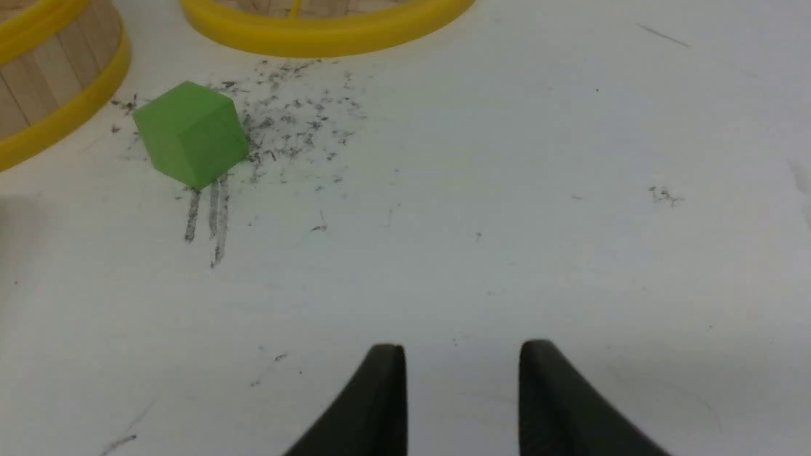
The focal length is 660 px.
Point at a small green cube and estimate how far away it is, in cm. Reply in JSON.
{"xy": [192, 133], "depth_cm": 31.3}
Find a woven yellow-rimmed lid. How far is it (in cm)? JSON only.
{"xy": [332, 36], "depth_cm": 40.3}
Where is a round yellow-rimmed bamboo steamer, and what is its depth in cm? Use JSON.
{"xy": [25, 84], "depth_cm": 33.6}
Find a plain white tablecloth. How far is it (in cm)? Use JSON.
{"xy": [608, 201], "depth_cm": 31.4}
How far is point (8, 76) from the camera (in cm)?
32.7
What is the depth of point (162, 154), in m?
0.33
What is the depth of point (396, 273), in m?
0.29
